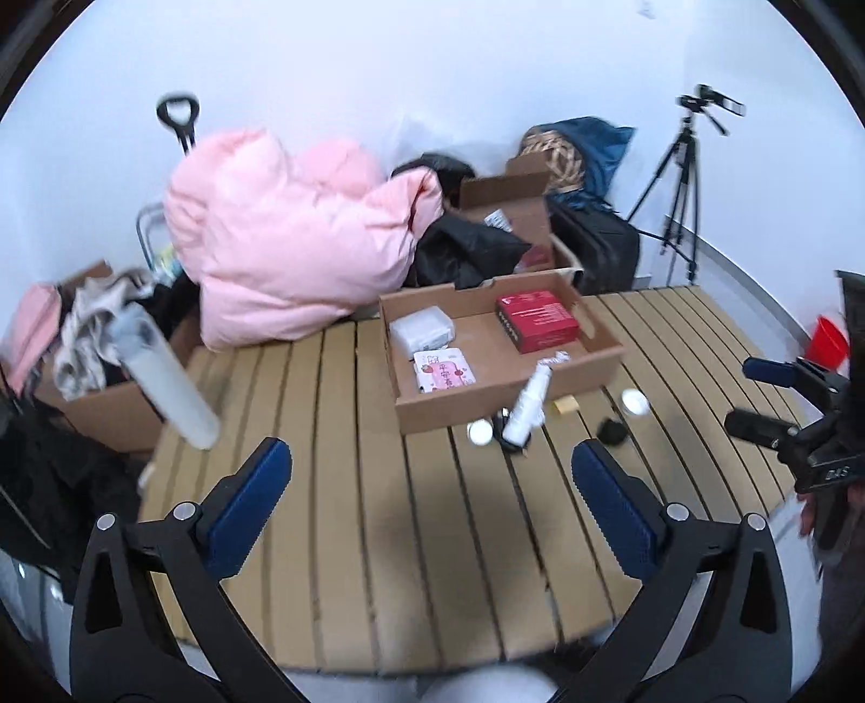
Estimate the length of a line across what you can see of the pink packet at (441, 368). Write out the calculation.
Physical span ≈ 7.3 cm
Edges: (415, 373), (468, 365)
Span in the image = √((468 − 415)² + (373 − 365)²) = 54 px
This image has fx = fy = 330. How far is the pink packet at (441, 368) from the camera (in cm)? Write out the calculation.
Depth = focal length × physical span ÷ span in the image = 330 × 7.3 ÷ 54 = 44.6 cm
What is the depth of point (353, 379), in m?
0.472
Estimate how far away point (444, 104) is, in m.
0.759
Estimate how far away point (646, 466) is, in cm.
33.5
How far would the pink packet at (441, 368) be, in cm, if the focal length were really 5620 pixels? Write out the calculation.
Depth = focal length × physical span ÷ span in the image = 5620 × 7.3 ÷ 54 = 759.7 cm
